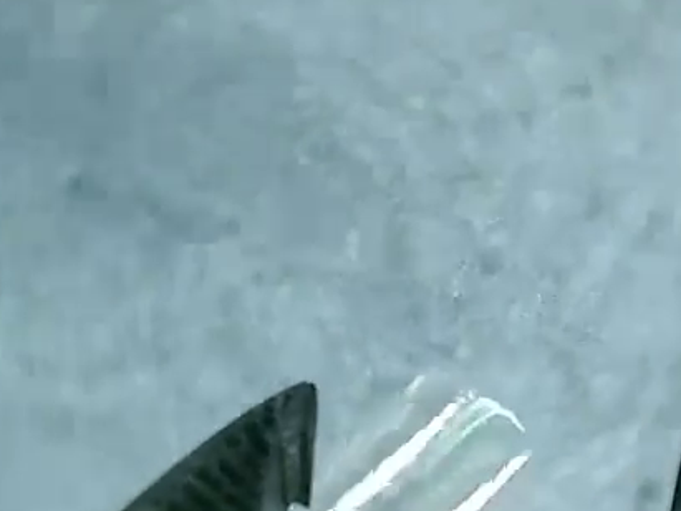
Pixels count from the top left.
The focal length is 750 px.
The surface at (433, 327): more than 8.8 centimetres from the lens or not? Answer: yes
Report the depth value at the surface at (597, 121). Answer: approximately 21 centimetres
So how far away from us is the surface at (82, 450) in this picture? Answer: approximately 19 centimetres
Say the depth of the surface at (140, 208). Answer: approximately 18 centimetres
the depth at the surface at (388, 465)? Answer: approximately 20 centimetres
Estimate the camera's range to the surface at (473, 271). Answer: approximately 20 centimetres
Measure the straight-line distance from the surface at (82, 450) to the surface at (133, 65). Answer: approximately 9 centimetres
